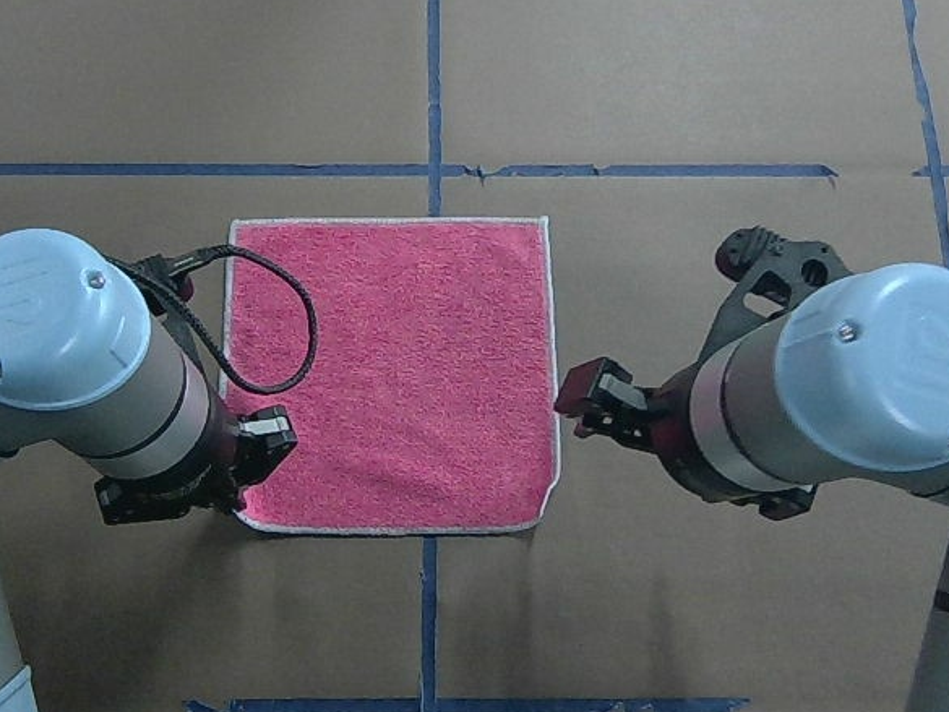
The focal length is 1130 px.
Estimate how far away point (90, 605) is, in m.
0.78
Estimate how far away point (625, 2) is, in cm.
95.1
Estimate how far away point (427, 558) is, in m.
0.79
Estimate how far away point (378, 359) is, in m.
0.84
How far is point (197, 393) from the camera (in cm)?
58.5
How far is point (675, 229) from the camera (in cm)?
88.3
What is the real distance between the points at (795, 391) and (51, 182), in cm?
64.9
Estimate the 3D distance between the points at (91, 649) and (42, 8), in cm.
52.0
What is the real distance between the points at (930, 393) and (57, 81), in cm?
74.8
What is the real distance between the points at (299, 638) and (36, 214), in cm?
38.8
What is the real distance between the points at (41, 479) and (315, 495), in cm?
19.6
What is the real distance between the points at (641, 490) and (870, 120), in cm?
36.4
